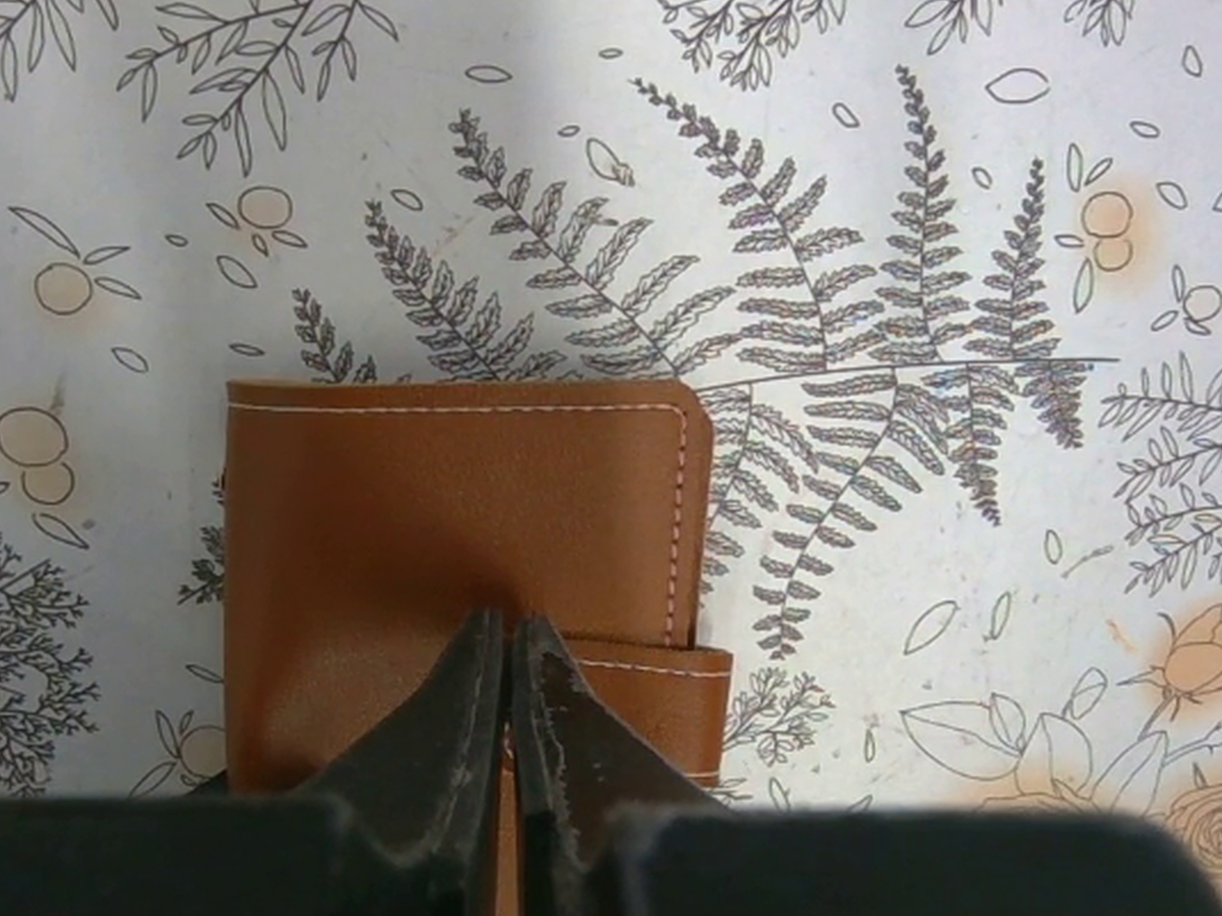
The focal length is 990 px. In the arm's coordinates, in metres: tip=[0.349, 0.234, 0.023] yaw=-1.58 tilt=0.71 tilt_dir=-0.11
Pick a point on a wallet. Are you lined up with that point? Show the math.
Wallet: at (428, 499)
Going straight down, the gripper lands at: (500, 603)
Error right in the image ~ -0.011 m
Error up in the image ~ 0.021 m
Image right, in the arm's axes = (cos(yaw), sin(yaw)) = (cos(-1.58), sin(-1.58)) = (-0.009, -1.000)
Image up, in the arm's axes = (-sin(yaw), cos(yaw)) = (1.000, -0.009)
Move = error right * image right + error up * image up = -0.011 * (-0.009, -1.000) + 0.021 * (1.000, -0.009) = (0.021, 0.011) m
Goal = tip + move = (0.349, 0.234) + (0.021, 0.011) = (0.370, 0.245) m
Distance to move = sqrt(0.021**2 + 0.011**2) = 0.024 m
Lined up (within 0.02 m)? 0.024 >= 0.02, so no
